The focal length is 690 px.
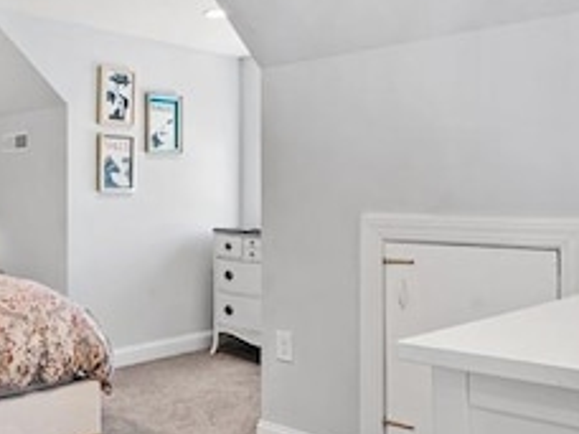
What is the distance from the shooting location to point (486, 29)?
252 cm

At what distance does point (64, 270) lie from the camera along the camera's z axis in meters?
4.01

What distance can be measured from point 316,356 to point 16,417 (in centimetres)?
122

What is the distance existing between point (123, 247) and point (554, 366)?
3835mm

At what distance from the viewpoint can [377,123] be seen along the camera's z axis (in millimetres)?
2757

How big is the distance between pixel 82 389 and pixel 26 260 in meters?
1.76

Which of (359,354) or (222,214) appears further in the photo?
(222,214)

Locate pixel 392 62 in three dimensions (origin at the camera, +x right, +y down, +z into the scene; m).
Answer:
(0.33, -0.56, 2.71)

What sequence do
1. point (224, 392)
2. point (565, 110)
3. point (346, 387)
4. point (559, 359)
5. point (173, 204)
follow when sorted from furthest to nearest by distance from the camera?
1. point (173, 204)
2. point (224, 392)
3. point (346, 387)
4. point (565, 110)
5. point (559, 359)

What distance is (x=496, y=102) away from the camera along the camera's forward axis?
2.52 metres

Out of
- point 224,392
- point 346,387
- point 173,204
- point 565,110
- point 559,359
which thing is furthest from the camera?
point 173,204

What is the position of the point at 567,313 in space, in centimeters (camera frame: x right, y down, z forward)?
(40, 15, 121)

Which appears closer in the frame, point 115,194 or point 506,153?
point 506,153

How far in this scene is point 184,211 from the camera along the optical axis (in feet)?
15.9

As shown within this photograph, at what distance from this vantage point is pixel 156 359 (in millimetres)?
4556

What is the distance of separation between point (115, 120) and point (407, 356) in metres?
3.75

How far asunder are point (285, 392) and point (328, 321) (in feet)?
1.26

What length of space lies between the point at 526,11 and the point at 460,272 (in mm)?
856

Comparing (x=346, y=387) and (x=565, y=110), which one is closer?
(x=565, y=110)

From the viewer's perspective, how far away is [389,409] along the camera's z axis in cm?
271

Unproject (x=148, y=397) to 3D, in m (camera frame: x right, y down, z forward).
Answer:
(-0.77, 0.98, 3.68)

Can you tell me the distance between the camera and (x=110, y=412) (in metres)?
3.37

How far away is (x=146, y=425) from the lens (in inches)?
127
